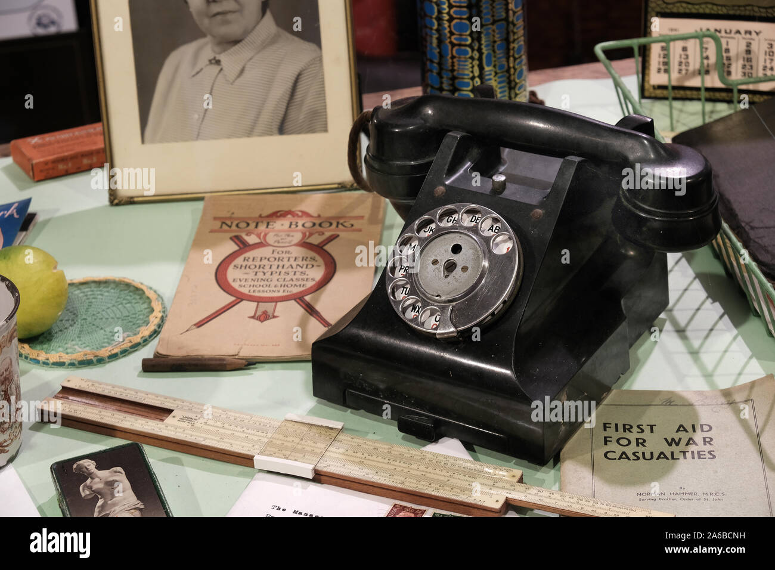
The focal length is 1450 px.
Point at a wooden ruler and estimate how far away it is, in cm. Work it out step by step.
Location: (315, 451)
Opposite edges: (41, 404), (669, 516)
Apparent size = √((669 - 41)² + (516 - 404)²) = 638 px
Actual size ≈ 37.3 cm
Depth = focal length × actual size / apparent size = 1450 × 37.3 / 638 = 84.8 cm
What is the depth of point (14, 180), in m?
1.189
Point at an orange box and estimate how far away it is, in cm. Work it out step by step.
Location: (61, 152)
Opposite edges: (13, 160), (104, 144)
Apparent size = √((104 - 13)² + (160 - 144)²) = 92 px
Actual size ≈ 7.6 cm
Depth = focal length × actual size / apparent size = 1450 × 7.6 / 92 = 119.8 cm
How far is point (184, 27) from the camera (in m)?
1.102
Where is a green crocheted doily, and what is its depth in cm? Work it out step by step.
Location: (98, 324)
Opposite edges: (22, 358), (160, 297)
Apparent size = √((160 - 22)² + (358 - 297)²) = 151 px
Actual size ≈ 10.3 cm
Depth = focal length × actual size / apparent size = 1450 × 10.3 / 151 = 98.9 cm
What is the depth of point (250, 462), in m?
0.852
